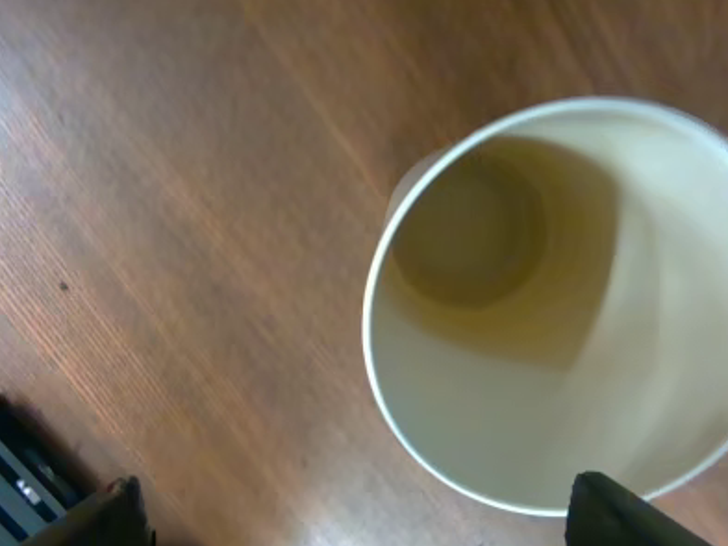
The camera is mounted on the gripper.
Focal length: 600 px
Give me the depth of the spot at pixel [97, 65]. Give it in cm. That's 28 cm.
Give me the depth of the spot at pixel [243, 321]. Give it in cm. That's 30 cm.
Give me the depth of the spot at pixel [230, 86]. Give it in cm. That's 28 cm.
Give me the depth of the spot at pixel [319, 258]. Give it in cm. That's 29 cm.
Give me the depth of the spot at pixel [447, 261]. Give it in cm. That's 28 cm.
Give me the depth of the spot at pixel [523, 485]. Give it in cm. That's 14 cm.
